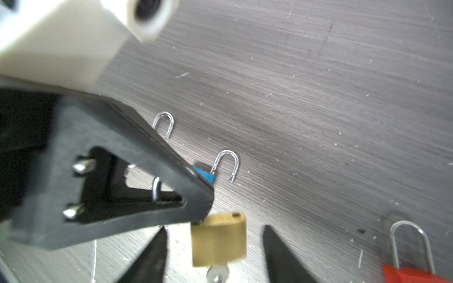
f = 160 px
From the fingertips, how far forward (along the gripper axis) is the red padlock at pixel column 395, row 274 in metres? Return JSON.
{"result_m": 0.016}
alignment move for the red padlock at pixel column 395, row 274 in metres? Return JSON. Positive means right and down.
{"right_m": 0.166, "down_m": 0.078}
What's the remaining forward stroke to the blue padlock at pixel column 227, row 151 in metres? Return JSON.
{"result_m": 0.122}
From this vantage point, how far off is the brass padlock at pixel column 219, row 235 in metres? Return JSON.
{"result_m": 0.091}
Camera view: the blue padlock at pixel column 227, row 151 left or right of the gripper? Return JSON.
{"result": "right"}
